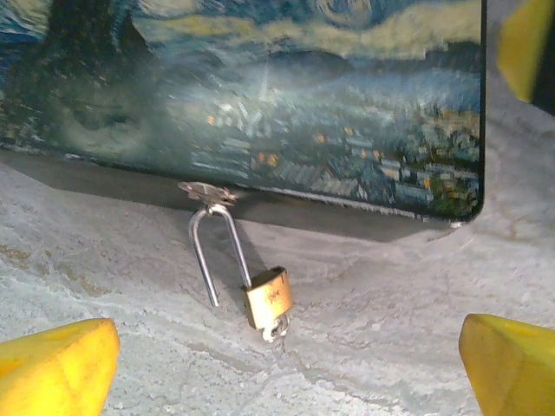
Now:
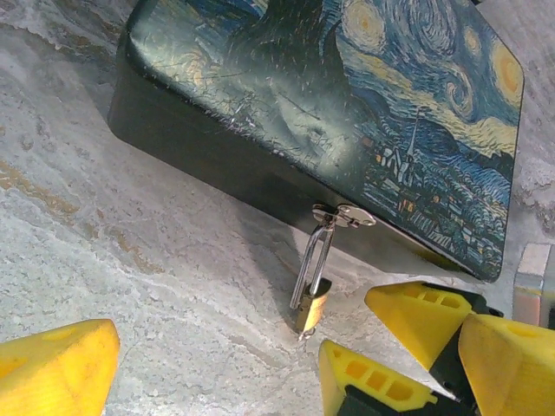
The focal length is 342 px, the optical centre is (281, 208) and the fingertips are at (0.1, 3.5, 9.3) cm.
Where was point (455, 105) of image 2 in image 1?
[336, 15]
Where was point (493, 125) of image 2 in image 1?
[422, 11]
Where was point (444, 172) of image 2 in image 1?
[328, 102]
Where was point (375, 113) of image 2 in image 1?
[199, 72]
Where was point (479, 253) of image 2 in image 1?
[425, 187]
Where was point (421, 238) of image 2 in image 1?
[300, 192]
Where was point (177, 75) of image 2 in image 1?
out of view
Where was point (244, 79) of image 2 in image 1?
[29, 101]
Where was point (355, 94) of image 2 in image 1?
[167, 64]
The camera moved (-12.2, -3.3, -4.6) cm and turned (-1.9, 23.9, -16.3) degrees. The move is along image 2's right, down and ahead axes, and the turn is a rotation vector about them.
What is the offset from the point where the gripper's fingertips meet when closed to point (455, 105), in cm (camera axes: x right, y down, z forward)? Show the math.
In image 1: (336, 15)
Lens distortion: small
With the camera's turn undone = (336, 15) rotated by (1.9, -23.9, 16.3) degrees = (248, 5)
Disparity in x = 248 - 455 = -207 px
Pixels from centre = 248 - 281 = -33 px
Depth = (focal length * move right - pixels from centre * move ahead) / disparity = (342 * (-12.2) - (-33) * (-4.6)) / (-207) = (-4172.4 - 151.8) / (-207) = -4324.2 / (-207) = 20.9 cm
Right of the camera ≈ 10.8 cm
Down from the camera ≈ -6.4 cm
From the fingertips = (right, down, depth) - fingertips = (10.8, -6.4, 20.9) - (0.1, 3.5, 9.3) = (10.7, -9.9, 11.6) cm
Between the fingers? no
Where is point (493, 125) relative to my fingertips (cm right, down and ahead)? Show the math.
In image 1: (422, 11)
Lens distortion: small
With the camera's turn undone = (422, 11) rotated by (1.9, -23.9, 16.3) degrees = (321, 42)
Disparity in x = 321 - 493 = -172 px
Pixels from centre = 321 - 281 = 40 px
Depth = (focal length * move right - pixels from centre * move ahead) / disparity = (342 * (-12.2) - 40 * (-4.6)) / (-172) = (-4172.4 - (-184)) / (-172) = -3988.4 / (-172) = 23.2 cm
Right of the camera ≈ 14.6 cm
Down from the camera ≈ -5.7 cm
From the fingertips = (right, down, depth) - fingertips = (14.6, -5.7, 23.2) - (0.1, 3.5, 9.3) = (14.5, -9.2, 13.9) cm
Between the fingers? no
